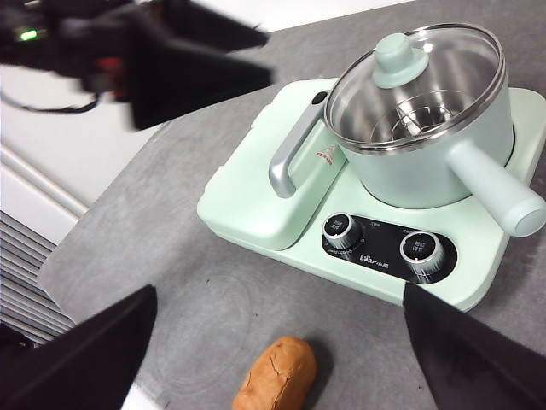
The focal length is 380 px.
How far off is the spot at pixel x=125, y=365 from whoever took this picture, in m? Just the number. 0.103
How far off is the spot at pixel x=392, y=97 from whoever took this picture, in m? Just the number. 0.384
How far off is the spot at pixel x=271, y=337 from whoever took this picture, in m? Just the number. 0.431
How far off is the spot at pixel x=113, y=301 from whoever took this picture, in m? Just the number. 0.620
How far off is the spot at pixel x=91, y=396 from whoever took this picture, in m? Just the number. 0.088
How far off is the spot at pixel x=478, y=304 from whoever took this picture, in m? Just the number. 0.343
